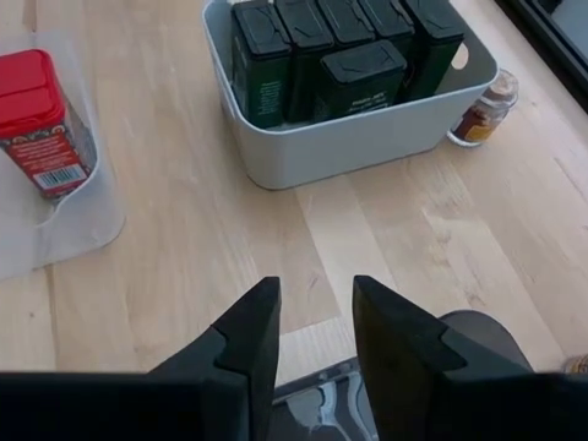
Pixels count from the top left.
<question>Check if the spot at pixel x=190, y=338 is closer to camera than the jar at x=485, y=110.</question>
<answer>Yep.</answer>
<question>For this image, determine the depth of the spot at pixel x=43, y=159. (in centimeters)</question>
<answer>~25.3 cm.</answer>
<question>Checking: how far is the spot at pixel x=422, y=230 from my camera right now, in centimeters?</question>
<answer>~31.6 cm.</answer>
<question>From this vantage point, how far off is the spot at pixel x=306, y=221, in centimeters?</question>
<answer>~31.1 cm.</answer>
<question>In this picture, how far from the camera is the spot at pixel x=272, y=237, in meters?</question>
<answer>~0.302 m.</answer>
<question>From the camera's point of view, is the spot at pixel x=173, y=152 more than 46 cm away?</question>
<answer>Nope.</answer>
